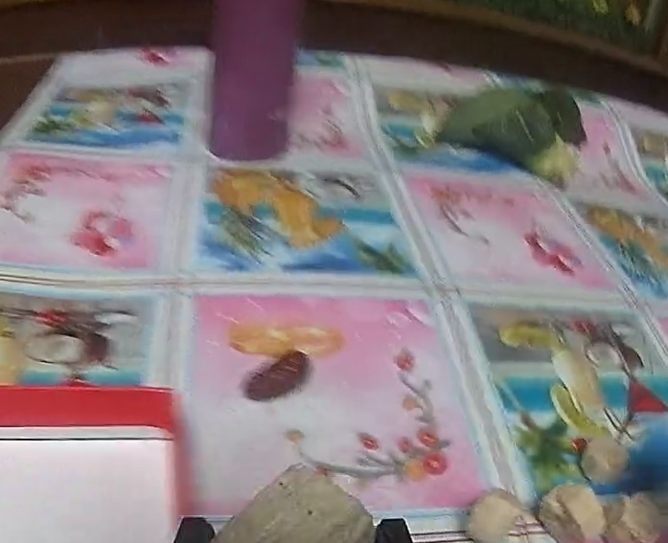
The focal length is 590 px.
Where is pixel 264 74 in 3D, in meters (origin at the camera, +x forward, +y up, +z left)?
(0.398, 0.140, 0.046)

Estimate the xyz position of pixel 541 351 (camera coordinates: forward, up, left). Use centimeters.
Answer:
(30.9, -4.1, -11.5)

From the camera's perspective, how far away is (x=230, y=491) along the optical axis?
215mm

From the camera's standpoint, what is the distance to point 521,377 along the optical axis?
291 mm

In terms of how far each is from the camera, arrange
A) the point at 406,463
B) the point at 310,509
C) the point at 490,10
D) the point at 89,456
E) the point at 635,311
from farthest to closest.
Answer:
the point at 490,10 > the point at 635,311 > the point at 406,463 > the point at 89,456 > the point at 310,509

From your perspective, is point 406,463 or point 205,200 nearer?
point 406,463

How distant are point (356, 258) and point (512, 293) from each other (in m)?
0.097

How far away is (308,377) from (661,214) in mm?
418

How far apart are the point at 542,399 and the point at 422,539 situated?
0.109 metres

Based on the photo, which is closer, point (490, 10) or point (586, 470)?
point (586, 470)

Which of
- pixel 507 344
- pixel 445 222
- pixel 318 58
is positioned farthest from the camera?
pixel 318 58

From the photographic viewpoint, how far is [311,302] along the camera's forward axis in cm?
31.2

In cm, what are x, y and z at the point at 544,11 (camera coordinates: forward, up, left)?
(130.8, 66.5, -52.1)

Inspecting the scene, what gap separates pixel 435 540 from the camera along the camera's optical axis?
210mm

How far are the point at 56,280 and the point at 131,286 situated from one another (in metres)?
0.044

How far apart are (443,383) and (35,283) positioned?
220 mm

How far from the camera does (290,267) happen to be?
1.093 ft

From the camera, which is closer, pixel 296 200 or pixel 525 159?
pixel 296 200

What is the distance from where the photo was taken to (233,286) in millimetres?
314

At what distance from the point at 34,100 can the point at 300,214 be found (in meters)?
0.288

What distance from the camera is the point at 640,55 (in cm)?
134.0

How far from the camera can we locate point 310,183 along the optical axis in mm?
419

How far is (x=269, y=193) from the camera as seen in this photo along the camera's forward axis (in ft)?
1.310
